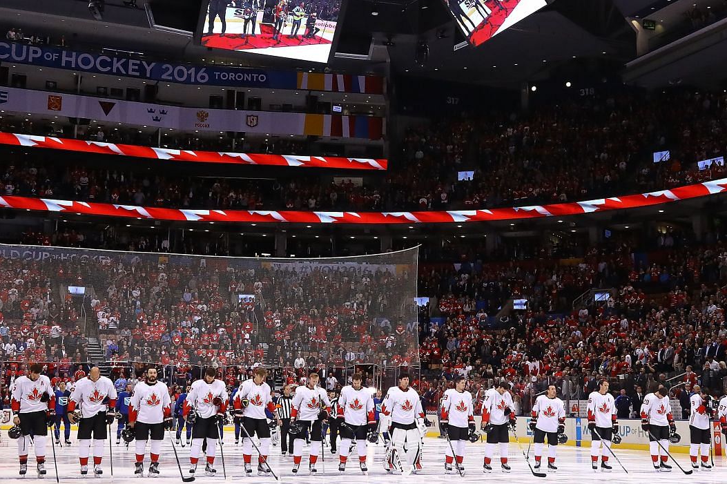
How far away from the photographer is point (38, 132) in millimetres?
48086

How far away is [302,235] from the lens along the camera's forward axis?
52123 mm

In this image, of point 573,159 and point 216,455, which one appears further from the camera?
point 573,159

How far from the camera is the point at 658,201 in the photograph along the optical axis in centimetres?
4033

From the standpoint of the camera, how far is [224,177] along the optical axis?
52752 millimetres

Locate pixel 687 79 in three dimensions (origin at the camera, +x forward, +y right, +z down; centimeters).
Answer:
(4473, 1435, -722)

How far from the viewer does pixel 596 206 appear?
42.9 m

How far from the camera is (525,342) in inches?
1585

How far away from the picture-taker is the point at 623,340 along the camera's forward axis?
36.1 metres

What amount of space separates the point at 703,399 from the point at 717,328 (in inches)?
446

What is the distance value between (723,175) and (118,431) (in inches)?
974

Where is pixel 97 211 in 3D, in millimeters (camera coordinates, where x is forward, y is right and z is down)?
(45979, -11929, -1383)

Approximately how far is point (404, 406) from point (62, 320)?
29.9ft

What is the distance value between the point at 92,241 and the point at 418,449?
31.6 meters

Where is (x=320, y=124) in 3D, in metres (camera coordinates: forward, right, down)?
(50.10, -2.14, -5.79)

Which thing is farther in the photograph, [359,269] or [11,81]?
[11,81]

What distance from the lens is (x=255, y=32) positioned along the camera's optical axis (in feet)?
61.4

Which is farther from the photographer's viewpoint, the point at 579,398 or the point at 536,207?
the point at 536,207

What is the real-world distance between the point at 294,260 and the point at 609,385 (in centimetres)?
1226

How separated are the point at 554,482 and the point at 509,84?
37.1m

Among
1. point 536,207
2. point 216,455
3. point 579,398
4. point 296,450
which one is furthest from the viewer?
point 536,207

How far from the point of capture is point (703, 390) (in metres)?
27.5

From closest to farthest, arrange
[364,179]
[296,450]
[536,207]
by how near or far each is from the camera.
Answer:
[296,450], [536,207], [364,179]
